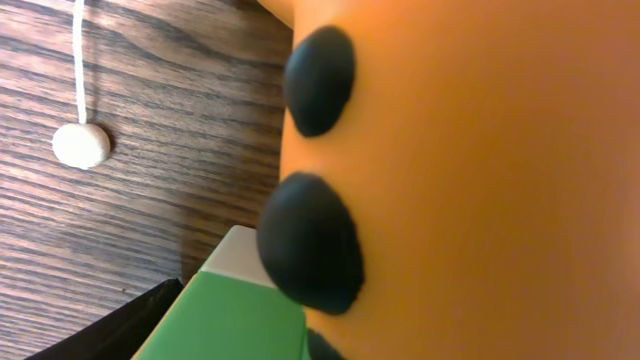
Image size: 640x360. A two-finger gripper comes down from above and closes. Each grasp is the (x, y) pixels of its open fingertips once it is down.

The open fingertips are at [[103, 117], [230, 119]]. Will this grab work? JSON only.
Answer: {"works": false, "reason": "finger_hits_object"}

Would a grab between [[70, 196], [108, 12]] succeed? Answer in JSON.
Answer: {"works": true}

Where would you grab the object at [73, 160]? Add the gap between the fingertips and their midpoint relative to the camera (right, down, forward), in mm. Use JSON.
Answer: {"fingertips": [[31, 131], [152, 131]], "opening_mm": 34, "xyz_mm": [-61, -13, 85]}

